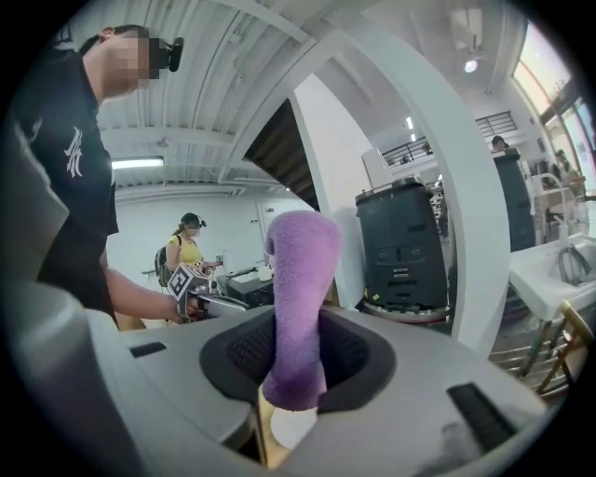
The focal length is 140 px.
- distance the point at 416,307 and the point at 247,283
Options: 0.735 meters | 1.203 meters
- 1.203 meters
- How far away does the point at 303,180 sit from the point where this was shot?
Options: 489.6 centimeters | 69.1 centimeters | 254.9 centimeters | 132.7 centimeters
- 254.9 centimeters
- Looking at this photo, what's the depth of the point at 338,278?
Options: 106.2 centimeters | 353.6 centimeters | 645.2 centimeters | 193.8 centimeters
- 106.2 centimeters
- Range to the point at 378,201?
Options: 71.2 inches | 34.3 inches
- 34.3 inches
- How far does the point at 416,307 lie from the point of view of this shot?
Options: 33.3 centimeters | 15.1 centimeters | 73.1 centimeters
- 73.1 centimeters
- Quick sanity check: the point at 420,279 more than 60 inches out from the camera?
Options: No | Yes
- No
